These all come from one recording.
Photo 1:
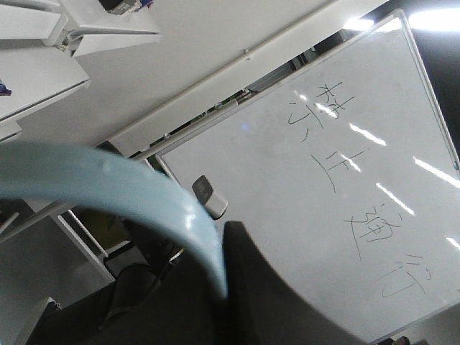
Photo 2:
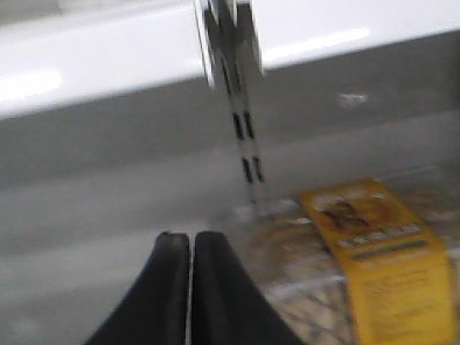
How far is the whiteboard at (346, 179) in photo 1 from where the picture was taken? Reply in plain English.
The depth is 47.6in.
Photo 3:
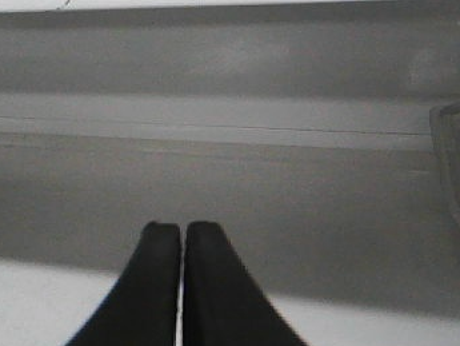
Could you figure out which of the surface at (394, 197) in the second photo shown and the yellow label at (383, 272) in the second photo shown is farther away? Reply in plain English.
The surface at (394, 197) in the second photo shown is the more distant one.
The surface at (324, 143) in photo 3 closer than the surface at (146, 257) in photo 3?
No
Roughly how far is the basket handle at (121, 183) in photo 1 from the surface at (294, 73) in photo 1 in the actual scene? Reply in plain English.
43.1in or so.
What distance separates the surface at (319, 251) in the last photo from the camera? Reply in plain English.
I'd estimate 20.2in.
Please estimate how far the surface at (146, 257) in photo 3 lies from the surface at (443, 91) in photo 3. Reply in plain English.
Somewhere around 20.4in.
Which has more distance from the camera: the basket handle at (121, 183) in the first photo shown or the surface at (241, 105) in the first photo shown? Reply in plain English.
The surface at (241, 105) in the first photo shown is farther.
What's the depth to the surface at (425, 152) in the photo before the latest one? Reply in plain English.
Depth: 24.5in.
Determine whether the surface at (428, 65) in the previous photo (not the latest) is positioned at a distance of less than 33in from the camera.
Yes
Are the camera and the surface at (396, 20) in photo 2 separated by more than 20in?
No
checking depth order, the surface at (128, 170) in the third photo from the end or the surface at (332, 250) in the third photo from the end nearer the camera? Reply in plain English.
Pretty sure it's the surface at (128, 170) in the third photo from the end.
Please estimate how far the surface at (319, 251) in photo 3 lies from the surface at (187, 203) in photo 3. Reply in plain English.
Somewhere around 5.3in.
